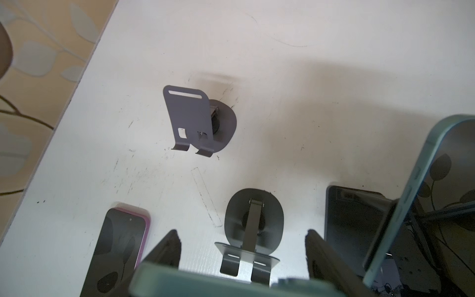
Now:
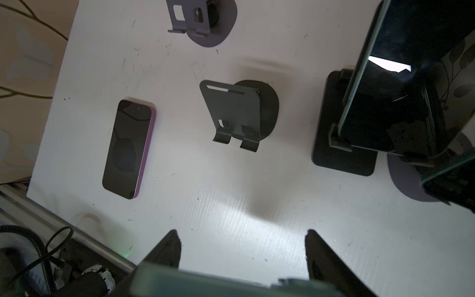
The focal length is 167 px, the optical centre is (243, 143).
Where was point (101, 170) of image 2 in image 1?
[74, 296]
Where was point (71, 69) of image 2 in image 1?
[53, 167]
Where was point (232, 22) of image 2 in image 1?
[232, 130]
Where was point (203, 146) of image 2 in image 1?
[205, 262]
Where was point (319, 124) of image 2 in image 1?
[326, 239]
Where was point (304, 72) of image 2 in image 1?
[304, 183]
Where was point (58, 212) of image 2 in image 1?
out of view
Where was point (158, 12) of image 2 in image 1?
[158, 115]
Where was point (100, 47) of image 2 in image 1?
[91, 146]
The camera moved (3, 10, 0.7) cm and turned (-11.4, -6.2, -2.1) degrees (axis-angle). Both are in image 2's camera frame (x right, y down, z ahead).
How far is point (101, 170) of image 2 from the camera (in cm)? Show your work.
Same point in image 1: (74, 296)
Lens distortion: small, but non-square pixels can throw off triangulation
Estimated depth ≈ 29.6 cm
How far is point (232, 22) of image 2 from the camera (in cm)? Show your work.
Same point in image 1: (232, 130)
Lens distortion: small, but non-square pixels can throw off triangulation
Estimated depth ≈ 25.2 cm
